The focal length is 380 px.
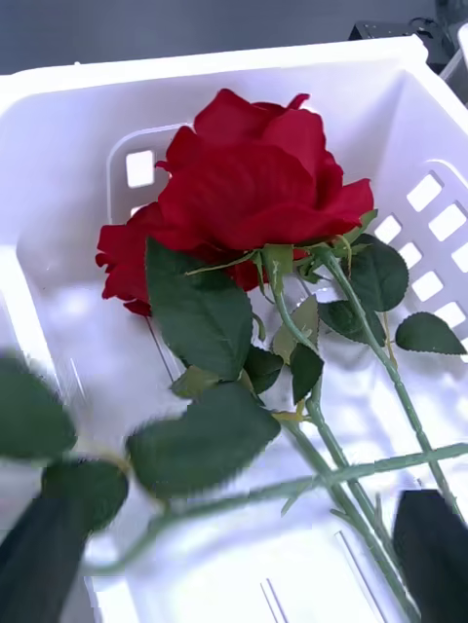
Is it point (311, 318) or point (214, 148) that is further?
point (311, 318)

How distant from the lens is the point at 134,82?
18.6cm

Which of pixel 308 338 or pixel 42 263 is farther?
pixel 42 263

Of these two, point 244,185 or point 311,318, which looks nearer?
point 244,185

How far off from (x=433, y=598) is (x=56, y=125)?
0.23 m

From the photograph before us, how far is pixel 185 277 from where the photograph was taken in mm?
169

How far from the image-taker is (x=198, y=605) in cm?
18.1

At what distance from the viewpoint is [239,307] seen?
0.571ft

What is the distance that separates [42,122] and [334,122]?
0.582ft

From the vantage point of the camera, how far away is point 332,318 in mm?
246

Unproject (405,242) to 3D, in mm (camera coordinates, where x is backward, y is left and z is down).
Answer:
(-272, -125, -50)

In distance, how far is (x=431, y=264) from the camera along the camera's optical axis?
0.26 meters

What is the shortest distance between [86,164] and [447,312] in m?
0.24

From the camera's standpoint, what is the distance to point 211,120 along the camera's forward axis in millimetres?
159

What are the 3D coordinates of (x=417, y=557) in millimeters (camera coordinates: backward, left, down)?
(-84, -42, 54)

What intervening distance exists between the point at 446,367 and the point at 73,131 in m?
0.27

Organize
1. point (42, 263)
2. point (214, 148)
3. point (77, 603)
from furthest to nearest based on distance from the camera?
point (42, 263)
point (77, 603)
point (214, 148)

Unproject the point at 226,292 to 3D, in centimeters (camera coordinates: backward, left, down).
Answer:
(-17.4, 0.1, -0.9)

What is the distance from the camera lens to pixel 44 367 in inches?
7.27

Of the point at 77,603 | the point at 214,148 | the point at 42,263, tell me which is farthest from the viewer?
the point at 42,263

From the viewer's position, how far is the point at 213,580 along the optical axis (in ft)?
0.61

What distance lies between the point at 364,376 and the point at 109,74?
223 mm

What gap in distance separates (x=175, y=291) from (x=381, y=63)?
19.7 cm
